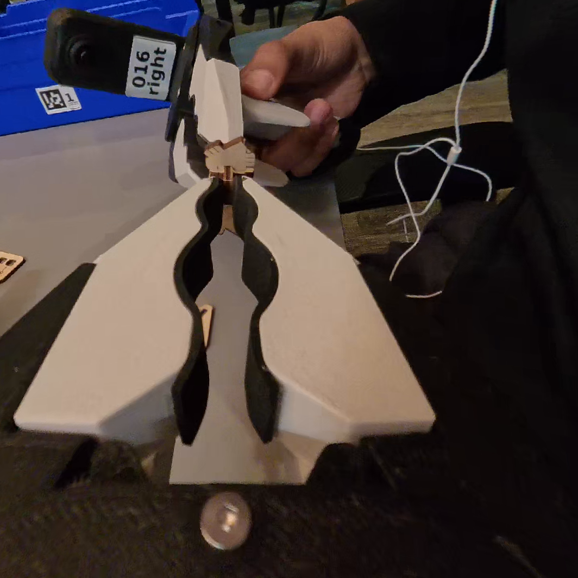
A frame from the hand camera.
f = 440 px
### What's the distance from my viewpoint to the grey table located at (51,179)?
14.3 in.

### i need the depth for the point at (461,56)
11.6 in.

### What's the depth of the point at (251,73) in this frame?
8.3 in.

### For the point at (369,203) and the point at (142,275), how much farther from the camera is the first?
12.2 in.

